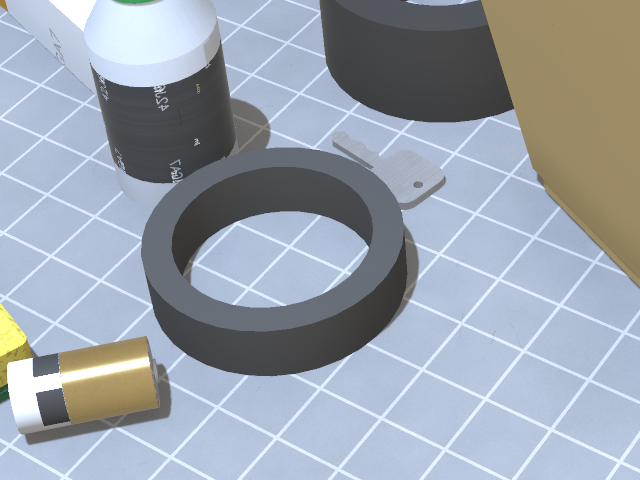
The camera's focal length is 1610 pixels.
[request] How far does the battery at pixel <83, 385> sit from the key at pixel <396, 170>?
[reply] Roughly 16.7 cm.
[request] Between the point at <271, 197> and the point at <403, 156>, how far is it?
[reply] Roughly 5.9 cm.
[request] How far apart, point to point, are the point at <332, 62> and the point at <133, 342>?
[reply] Roughly 18.7 cm.
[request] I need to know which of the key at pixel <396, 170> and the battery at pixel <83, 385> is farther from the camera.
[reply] The key.
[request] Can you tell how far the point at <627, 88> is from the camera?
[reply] Roughly 48.6 cm.
